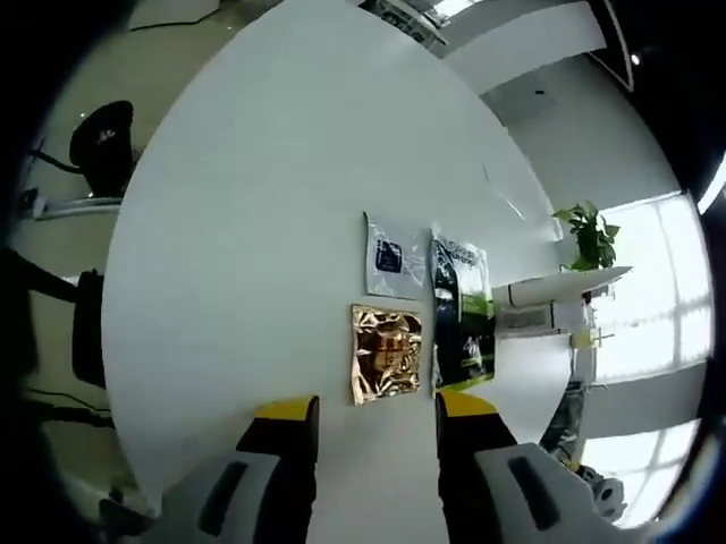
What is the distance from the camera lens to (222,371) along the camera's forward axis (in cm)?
9.8

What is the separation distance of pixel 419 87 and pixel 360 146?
265mm

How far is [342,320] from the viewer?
147 mm

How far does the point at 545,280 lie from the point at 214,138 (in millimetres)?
308

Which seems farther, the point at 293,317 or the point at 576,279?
the point at 576,279

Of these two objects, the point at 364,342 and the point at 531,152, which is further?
the point at 531,152

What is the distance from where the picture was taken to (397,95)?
0.808ft

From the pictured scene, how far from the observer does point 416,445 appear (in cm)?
16.6

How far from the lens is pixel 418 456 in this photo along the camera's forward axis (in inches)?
6.52

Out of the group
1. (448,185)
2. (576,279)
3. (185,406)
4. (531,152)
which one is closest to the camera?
(185,406)

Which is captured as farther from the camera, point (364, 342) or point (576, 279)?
point (576, 279)

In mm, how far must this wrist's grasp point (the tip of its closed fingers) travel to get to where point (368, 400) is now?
29

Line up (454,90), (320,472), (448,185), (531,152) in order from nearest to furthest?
(320,472) < (448,185) < (454,90) < (531,152)

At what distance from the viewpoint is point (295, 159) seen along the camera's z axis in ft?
0.47

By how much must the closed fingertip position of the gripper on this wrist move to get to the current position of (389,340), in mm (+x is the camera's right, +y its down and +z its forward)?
(13, -14, 38)

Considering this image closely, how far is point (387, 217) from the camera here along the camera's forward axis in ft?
0.61

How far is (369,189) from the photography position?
18.0 centimetres

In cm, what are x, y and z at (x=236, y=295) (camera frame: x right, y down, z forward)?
(-7.1, 0.4, 11.0)

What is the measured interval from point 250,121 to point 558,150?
2937mm

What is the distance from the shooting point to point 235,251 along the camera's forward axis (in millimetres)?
113

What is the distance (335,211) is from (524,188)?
0.76 meters

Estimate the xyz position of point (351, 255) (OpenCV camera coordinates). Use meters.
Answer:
(-0.015, -0.021, 0.160)

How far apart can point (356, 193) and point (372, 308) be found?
87mm

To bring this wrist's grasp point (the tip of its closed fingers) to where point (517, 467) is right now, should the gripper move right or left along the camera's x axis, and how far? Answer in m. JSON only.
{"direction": "right", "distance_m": 0.043}

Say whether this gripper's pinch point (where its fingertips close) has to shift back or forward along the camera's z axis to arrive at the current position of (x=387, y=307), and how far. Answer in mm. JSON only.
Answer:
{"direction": "forward", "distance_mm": 47}

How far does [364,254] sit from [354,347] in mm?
64

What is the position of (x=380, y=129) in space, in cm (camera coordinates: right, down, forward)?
(0.7, -15.9, 20.5)
